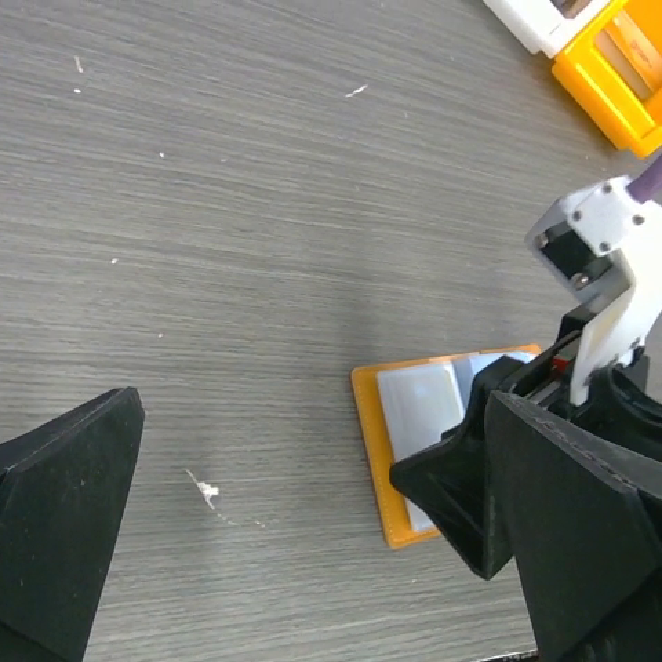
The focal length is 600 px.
sideways offset of the holder at (414, 414) from fingertips: right: 5.8 cm
the holder at (414, 414) approach-axis distance ahead of gripper: 10.9 cm
